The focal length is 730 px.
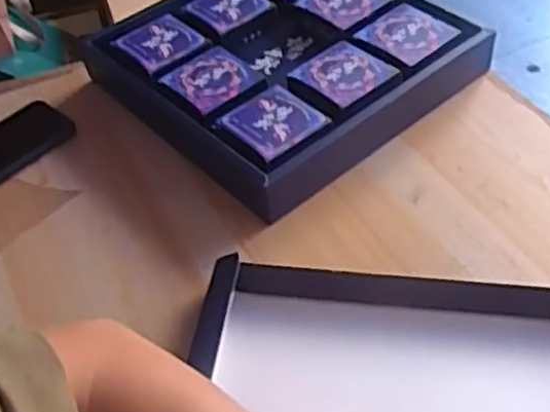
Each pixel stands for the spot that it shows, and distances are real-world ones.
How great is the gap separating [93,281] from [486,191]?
394 mm

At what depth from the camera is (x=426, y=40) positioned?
826 millimetres

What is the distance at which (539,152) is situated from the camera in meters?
0.765

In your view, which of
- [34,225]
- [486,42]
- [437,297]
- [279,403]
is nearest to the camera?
[279,403]

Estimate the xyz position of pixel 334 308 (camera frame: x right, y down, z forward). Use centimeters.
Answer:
(5.2, 8.9, 64.4)

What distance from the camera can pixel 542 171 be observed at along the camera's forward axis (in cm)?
74.6

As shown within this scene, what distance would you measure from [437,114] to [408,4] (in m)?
0.150

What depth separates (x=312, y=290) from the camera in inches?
25.48

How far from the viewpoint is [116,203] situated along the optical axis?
760 mm

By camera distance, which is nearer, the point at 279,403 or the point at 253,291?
the point at 279,403

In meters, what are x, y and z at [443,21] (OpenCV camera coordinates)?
(0.195, -0.215, 0.845)

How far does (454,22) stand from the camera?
2.758 ft

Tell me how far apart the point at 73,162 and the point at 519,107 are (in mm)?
499

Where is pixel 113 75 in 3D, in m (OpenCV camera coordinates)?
(-0.189, -0.153, 0.854)

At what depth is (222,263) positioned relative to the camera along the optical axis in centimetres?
63.9

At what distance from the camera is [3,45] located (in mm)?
1361

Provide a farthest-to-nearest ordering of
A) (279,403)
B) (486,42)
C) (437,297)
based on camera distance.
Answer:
1. (486,42)
2. (437,297)
3. (279,403)

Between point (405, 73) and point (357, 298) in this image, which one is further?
point (405, 73)

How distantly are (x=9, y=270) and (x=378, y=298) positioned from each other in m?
0.346

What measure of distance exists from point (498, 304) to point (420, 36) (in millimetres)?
346

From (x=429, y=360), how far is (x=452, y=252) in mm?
123

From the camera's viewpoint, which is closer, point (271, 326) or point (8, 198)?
point (271, 326)

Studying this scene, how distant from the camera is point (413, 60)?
0.819 metres
